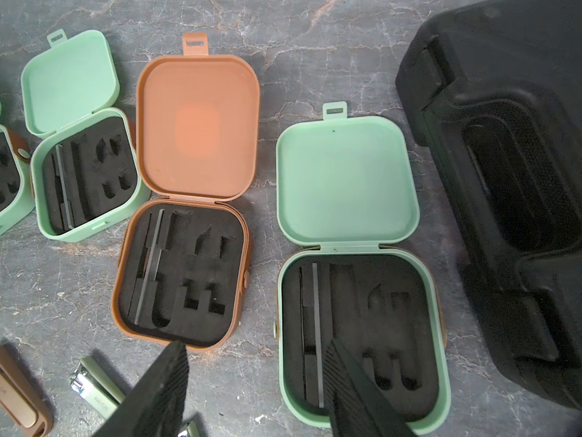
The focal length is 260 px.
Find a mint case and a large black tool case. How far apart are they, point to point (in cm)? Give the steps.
Mint case: pixel (354, 281), depth ~ 19.4 cm
Large black tool case: pixel (517, 73), depth ~ 16.3 cm
Offset in the image plane ~ 15.7 cm
Depth offset = 19.4 - 16.3 = 3.1 cm
Total distance = sqrt(offset in the image plane**2 + depth offset**2) = sqrt(15.7**2 + 3.1**2) = 16.0 cm
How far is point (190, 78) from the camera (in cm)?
22.0
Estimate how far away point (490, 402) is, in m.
0.17
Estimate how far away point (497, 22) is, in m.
0.17
